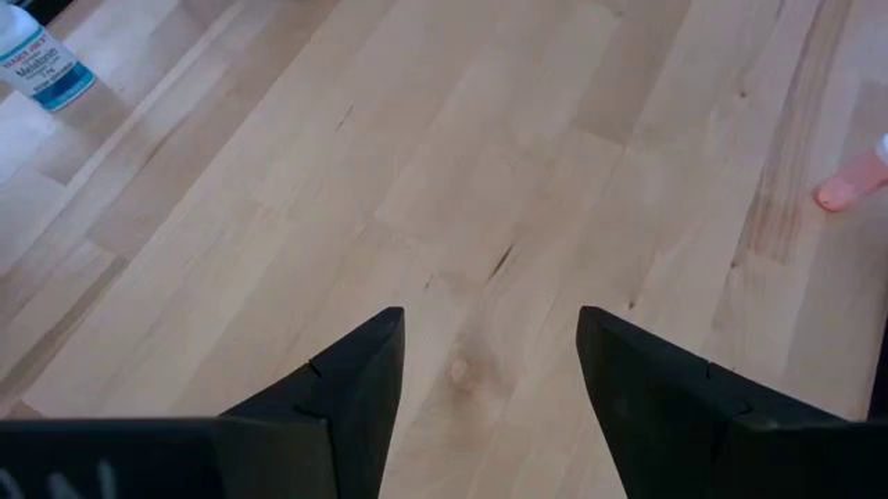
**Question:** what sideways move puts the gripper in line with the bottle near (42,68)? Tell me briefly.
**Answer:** 33.3 cm left or so.

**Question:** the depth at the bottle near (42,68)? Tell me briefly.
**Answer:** Roughly 35.3 cm from the viewpoint.

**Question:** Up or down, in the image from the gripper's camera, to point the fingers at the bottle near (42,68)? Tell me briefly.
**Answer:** Up, as the camera sees it.

